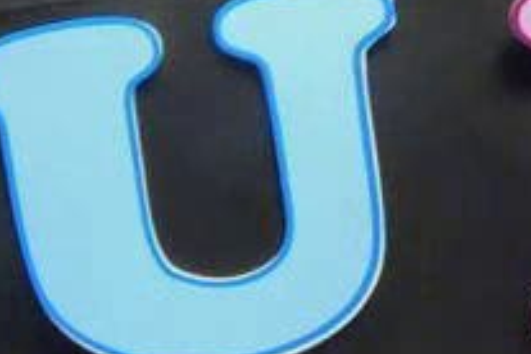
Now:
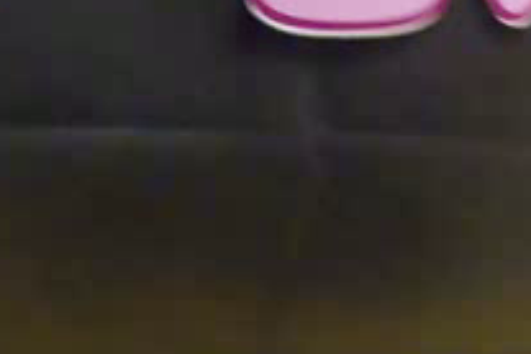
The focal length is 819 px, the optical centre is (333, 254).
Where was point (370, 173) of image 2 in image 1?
out of view
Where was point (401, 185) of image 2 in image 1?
out of view
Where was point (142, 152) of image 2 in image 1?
out of view
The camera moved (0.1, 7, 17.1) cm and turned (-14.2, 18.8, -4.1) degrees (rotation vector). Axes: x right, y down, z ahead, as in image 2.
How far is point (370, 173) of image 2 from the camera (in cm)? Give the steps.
In image 1: out of view, so can't triangulate
Depth ≈ 53.4 cm
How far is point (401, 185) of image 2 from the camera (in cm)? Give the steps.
In image 1: out of view, so can't triangulate
Depth ≈ 54.4 cm
